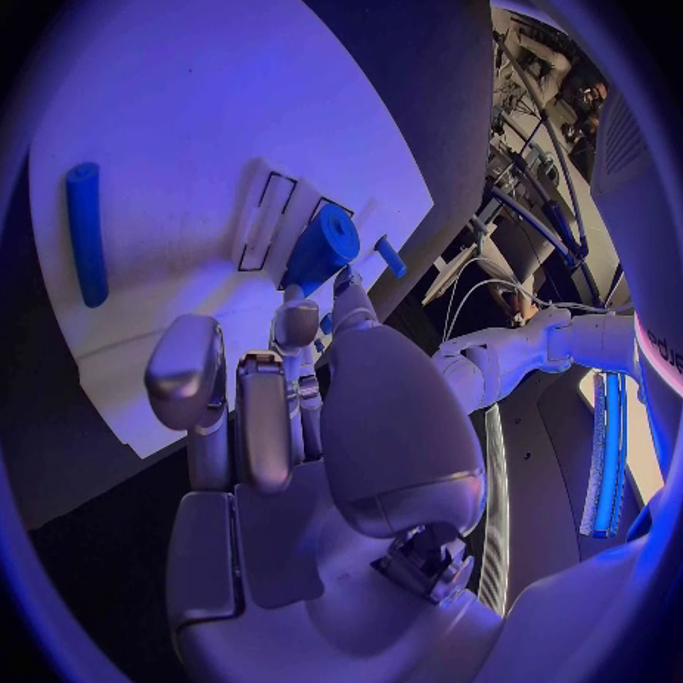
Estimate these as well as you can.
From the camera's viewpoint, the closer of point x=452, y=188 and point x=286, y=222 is point x=286, y=222.
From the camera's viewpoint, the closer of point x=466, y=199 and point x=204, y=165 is point x=204, y=165.
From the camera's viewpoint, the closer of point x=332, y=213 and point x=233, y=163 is point x=233, y=163.
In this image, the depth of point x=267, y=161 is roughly 8.5cm.
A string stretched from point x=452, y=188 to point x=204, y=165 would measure 35.3cm.
